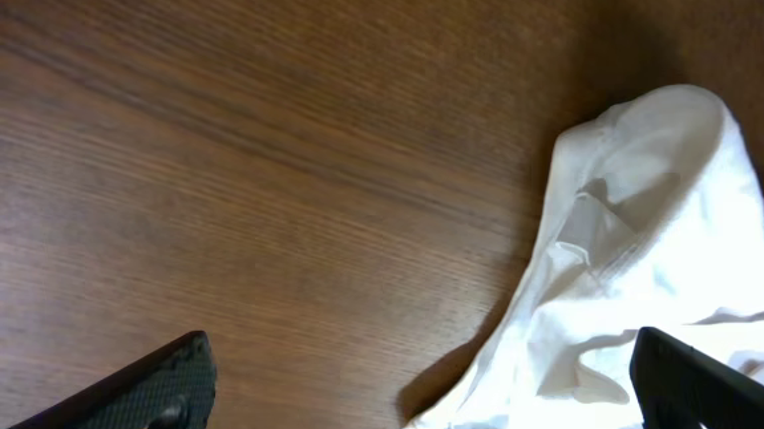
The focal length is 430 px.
**Question:** Which way is the white fabric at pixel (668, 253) from the fingertips, left or right, and how far?
**Answer:** 3.8in right

**Question:** How far off is the white fabric from whoever took this picture?
**Answer:** about 6.8in

